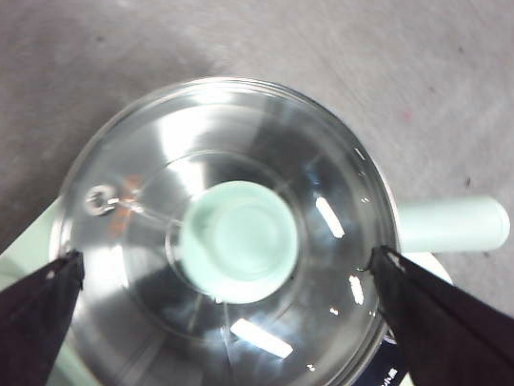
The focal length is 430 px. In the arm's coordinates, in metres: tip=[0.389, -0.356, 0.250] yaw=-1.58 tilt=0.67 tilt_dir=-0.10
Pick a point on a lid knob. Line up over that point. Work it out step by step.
Lid knob: at (238, 241)
Spot straight below the gripper: (225, 268)
Offset right in the image ≈ 0.004 m
Offset up in the image ≈ 0.009 m
Image right, in the arm's axes = (cos(yaw), sin(yaw)) = (cos(-1.58), sin(-1.58)) = (-0.009, -1.000)
Image up, in the arm's axes = (-sin(yaw), cos(yaw)) = (1.000, -0.009)
Move = offset right × image right + offset up × image up = 0.004 × (-0.009, -1.000) + 0.009 × (1.000, -0.009) = (0.009, -0.004) m
New position = tip + move = (0.389, -0.356) + (0.009, -0.004) = (0.398, -0.360) m
Length of the move = √(0.009² + (-0.004)²) = 0.010 m
Lined up before the move (within 0.02 m)? 0.010 < 0.02, so yes
